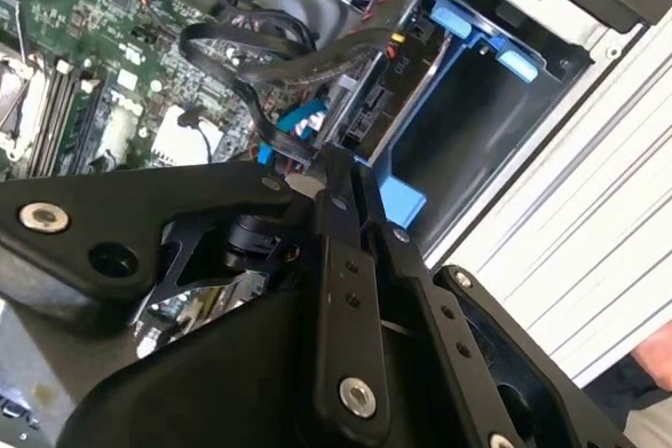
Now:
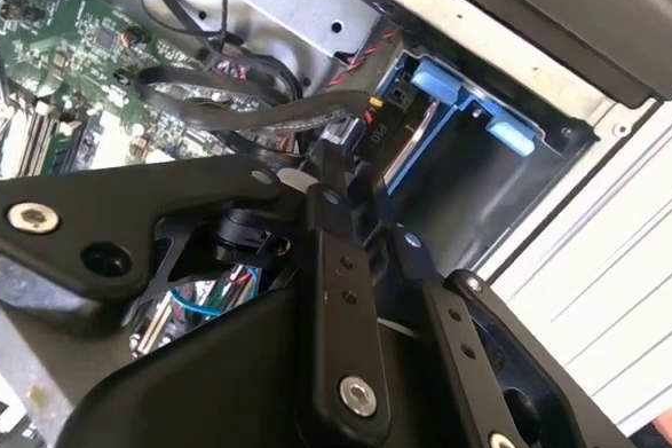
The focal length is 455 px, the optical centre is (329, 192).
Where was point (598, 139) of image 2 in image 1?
[593, 62]
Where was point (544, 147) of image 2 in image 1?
[545, 74]
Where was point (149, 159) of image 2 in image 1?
[166, 116]
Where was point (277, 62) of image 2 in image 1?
[288, 16]
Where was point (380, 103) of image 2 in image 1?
[402, 39]
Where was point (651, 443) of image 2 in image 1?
[631, 375]
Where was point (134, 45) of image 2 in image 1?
[151, 2]
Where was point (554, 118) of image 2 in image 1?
[555, 46]
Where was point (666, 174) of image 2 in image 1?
[651, 117]
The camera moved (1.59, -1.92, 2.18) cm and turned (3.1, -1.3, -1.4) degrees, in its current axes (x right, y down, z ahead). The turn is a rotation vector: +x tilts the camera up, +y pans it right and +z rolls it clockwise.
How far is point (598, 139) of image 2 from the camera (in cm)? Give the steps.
Same point in image 1: (593, 62)
Lens distortion: small
Without the rotation = (593, 62) rotated by (-3.1, 1.3, 1.4) degrees = (606, 93)
Disparity in y = 93 - 139 = -46 px
Pixels from centre = 93 - 192 = -99 px
Depth = (focal length · move down - pixels from centre · move ahead) / disparity = (455 · (-1.92) - (-99) · 2.18) / (-46) = (-873.6 - (-215.82)) / (-46) = -657.78 / (-46) = 14.3 cm
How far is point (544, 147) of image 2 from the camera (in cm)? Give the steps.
Same point in image 1: (545, 74)
Lens distortion: small
Without the rotation = (545, 74) rotated by (-3.1, 1.3, 1.4) degrees = (558, 104)
Disparity in y = 104 - 147 = -43 px
Pixels from centre = 104 - 192 = -88 px
Depth = (focal length · move down - pixels from centre · move ahead) / disparity = (455 · (-1.92) - (-88) · 2.18) / (-43) = (-873.6 - (-191.84)) / (-43) = -681.76 / (-43) = 15.9 cm
